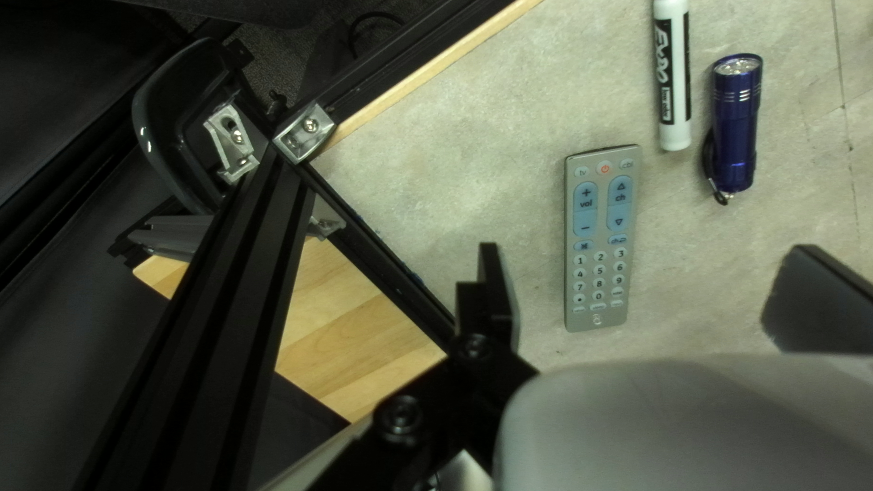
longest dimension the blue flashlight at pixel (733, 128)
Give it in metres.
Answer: Maybe 0.098 metres.
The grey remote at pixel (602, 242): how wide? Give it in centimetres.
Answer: I'd say 4.9 centimetres.
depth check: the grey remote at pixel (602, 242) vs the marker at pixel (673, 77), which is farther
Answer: The grey remote is the more distant one.
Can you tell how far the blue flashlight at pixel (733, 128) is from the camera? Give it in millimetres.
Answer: 297 millimetres from the camera.
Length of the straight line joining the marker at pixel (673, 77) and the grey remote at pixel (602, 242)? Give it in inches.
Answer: roughly 4.4 inches
